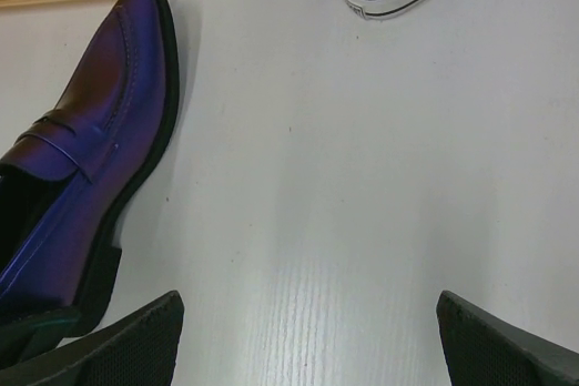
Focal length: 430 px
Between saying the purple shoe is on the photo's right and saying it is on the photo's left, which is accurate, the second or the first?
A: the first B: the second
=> B
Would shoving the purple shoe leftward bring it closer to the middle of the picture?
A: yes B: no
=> B
